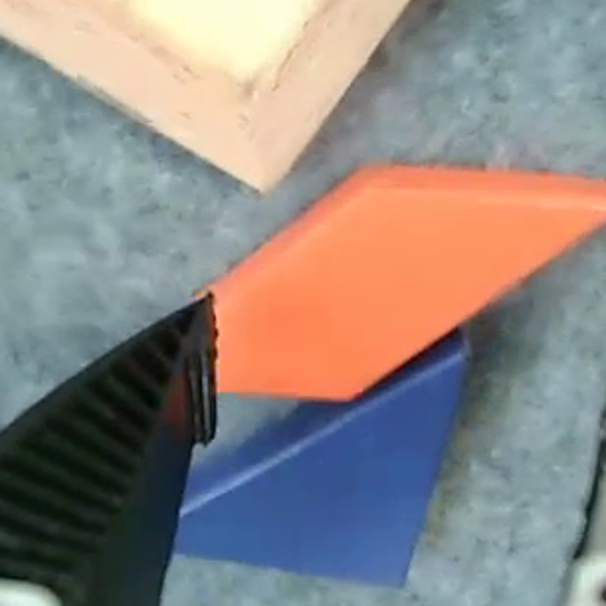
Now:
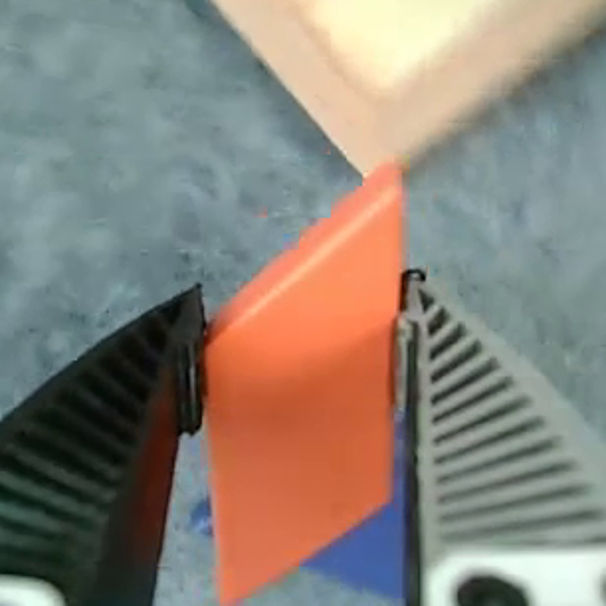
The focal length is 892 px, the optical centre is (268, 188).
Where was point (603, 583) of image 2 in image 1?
on the gripper
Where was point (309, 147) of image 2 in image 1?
[191, 164]
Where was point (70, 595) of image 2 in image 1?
on the gripper
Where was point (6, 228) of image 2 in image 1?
out of view
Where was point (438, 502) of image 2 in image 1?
on the gripper
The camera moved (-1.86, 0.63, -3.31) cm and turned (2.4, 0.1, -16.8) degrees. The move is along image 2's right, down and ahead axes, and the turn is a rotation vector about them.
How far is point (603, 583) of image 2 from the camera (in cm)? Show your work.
Same point in image 1: it moves with the camera, so can't triangulate
Depth by eye ≈ 7.4 cm
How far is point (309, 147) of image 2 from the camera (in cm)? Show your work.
Same point in image 1: (191, 164)
Lens distortion: small
With the camera's turn undone = (191, 164) rotated by (-2.4, -0.1, 16.8) degrees = (194, 179)
Parallax in x = 194 − 309 = -115 px
Pixels from centre = 194 − 268 = -74 px
Depth = (focal length × move right − pixels from centre × move ahead) ÷ parallax = (892 × (-1.86) − (-74) × (-3.31)) ÷ (-115) = (-1659.12 − 244.94) ÷ (-115) = -1904.06 ÷ (-115) = 16.6 cm
